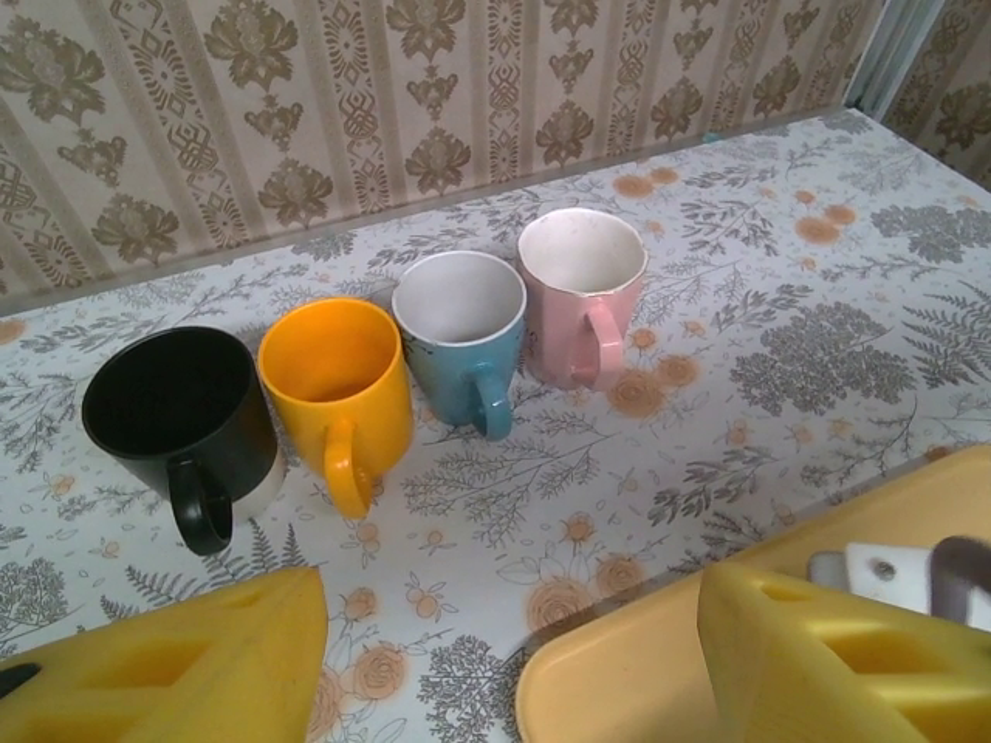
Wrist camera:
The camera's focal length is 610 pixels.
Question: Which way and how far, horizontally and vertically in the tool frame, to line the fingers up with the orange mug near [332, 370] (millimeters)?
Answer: 112 to the left / 97 down

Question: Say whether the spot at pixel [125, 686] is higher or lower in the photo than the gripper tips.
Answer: Lower

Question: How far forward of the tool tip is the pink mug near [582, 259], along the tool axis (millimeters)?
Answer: 338

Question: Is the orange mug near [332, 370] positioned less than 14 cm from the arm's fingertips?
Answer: No

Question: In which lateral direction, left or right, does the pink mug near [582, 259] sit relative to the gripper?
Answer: right

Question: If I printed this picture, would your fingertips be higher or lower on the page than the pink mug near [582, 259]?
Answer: Lower

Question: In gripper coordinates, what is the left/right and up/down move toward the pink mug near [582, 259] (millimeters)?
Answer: 53 to the right / 39 down

